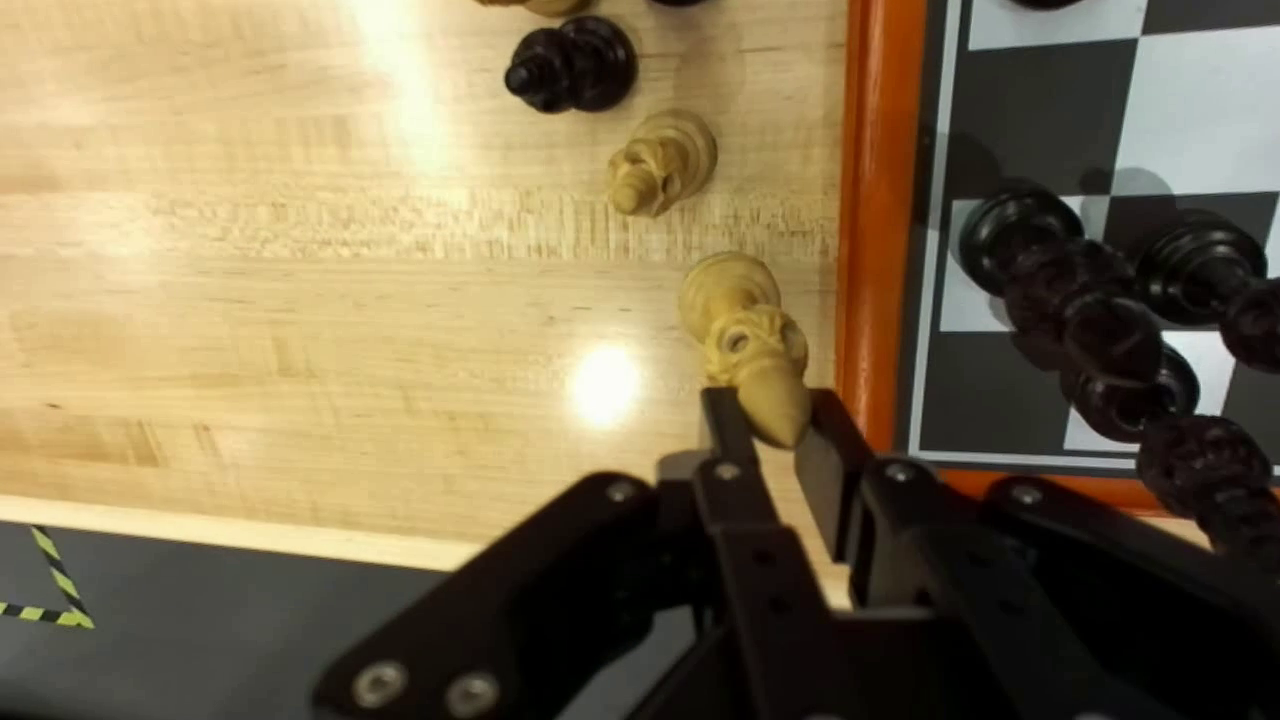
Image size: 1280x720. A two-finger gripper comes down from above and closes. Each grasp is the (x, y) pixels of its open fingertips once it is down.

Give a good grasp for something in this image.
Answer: [[593, 58], [701, 277]]

